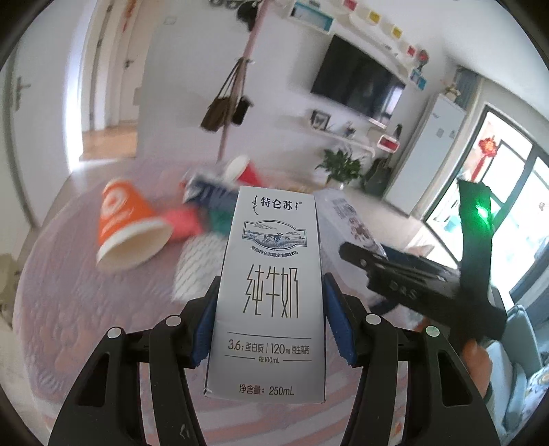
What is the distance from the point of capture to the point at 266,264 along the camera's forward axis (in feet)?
0.382

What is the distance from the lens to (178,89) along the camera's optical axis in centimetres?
120.3

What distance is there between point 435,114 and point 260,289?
2.867 m

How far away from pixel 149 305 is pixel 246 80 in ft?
5.496

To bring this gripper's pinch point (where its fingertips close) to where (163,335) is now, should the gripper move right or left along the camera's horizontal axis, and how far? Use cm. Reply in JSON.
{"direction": "left", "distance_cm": 4.2}

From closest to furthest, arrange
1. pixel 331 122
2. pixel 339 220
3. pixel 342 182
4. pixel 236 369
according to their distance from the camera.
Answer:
pixel 236 369, pixel 339 220, pixel 331 122, pixel 342 182

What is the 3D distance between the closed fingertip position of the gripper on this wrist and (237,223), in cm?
4.3

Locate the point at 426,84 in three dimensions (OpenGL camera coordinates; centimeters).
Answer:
(192.6, 179.9, -166.6)

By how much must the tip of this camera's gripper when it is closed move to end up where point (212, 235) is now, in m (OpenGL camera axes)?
(-0.076, 0.025, -0.123)

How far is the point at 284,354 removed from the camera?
0.087m

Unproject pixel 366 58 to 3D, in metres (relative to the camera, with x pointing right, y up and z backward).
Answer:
(0.853, 1.547, -1.337)

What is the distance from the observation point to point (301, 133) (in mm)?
1831

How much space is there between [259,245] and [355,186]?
2.695 meters

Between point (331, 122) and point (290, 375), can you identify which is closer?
point (290, 375)

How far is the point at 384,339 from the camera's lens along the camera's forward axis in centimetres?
6.3

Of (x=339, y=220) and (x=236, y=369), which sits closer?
(x=236, y=369)

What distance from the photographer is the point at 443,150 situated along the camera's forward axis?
185.8 centimetres

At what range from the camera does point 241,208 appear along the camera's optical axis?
138mm

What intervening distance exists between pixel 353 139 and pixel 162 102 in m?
1.873

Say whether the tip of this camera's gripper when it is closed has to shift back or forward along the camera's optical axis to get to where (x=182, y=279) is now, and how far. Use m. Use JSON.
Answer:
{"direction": "forward", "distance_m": 0.078}

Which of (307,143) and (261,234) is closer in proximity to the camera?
(261,234)

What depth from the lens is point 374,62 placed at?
1373 mm

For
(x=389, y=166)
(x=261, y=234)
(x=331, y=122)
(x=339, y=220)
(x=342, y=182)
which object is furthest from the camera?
(x=389, y=166)

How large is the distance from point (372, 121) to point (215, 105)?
1.654m

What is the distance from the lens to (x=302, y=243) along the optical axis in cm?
12.8

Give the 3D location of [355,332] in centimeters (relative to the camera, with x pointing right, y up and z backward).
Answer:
(3.2, -4.2, -7.2)

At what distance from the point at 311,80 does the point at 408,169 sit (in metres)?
1.672
